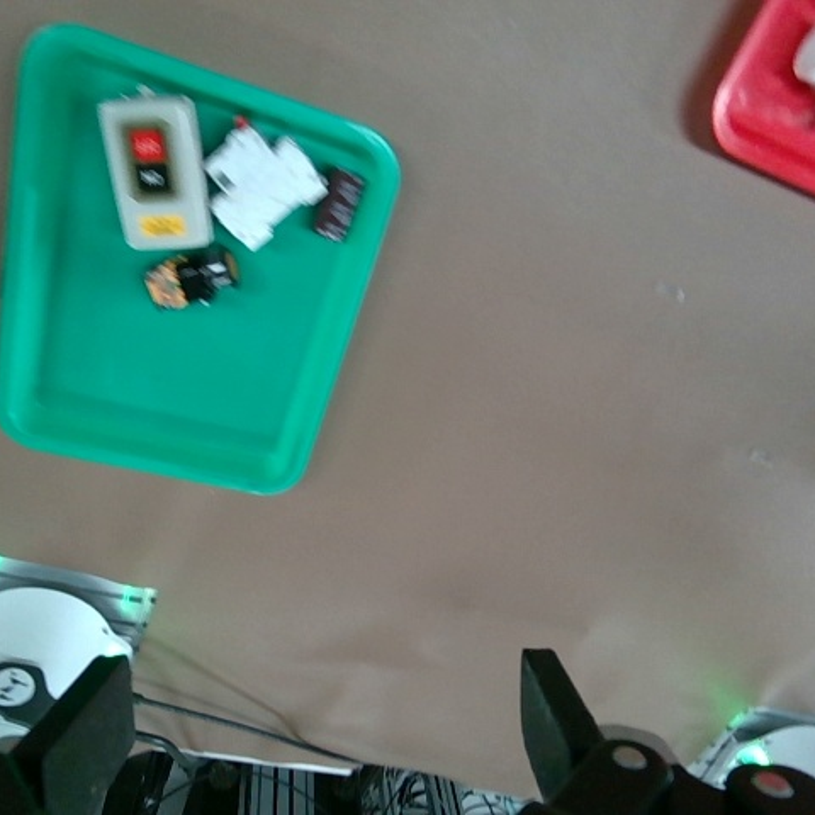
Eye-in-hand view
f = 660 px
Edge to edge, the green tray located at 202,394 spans 0.27 m.
